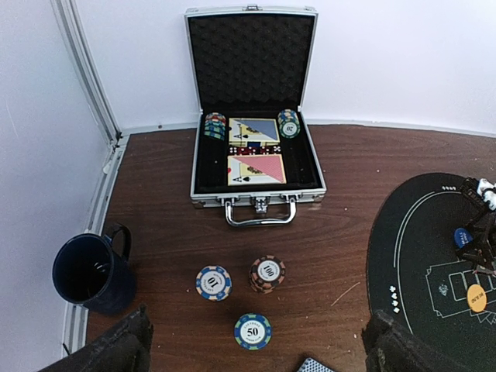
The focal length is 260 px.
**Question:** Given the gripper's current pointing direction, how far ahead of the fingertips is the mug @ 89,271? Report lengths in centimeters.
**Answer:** 16.8 centimeters

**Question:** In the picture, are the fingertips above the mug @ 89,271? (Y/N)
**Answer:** N

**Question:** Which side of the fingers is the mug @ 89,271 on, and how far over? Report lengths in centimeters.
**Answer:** 23.4 centimeters to the left

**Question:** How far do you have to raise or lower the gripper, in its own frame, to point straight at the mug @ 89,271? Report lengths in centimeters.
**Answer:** 13.9 centimeters down

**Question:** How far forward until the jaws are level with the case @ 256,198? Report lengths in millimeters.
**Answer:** 283 millimeters

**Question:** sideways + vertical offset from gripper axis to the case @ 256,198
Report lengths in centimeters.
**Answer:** 0.2 centimeters to the left; 7.7 centimeters down

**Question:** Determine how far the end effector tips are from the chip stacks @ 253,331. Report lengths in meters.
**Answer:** 0.188 meters

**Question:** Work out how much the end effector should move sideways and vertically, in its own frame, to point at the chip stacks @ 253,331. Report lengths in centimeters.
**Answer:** 0.3 centimeters to the left; 15.4 centimeters down

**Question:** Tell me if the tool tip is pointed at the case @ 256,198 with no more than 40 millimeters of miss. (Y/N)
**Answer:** N

